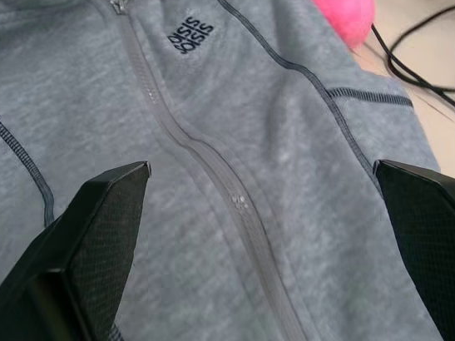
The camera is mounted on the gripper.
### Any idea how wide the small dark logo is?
Roughly 0.03 metres

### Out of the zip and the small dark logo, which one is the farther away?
The small dark logo

